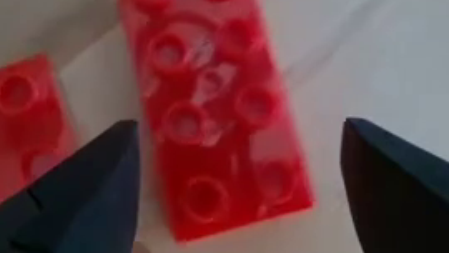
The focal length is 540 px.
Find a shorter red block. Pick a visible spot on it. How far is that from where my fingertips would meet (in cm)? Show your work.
Where the fingertips would meet: at (248, 142), depth ≈ 10.9 cm
Shorter red block: at (217, 95), depth ≈ 12.0 cm
Ahead = object depth − fingertip depth = 12.0 − 10.9 = 1.1 cm
Right of the fingertips ≈ -0.6 cm
Down from the fingertips ≈ -0.8 cm
Straight-line distance = √(ahead² + right² + down²) = √(1.1² + (-0.6)² + (-0.8)²) = 1.5 cm
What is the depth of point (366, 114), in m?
0.140
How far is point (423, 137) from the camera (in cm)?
14.0
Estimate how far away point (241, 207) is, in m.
0.115
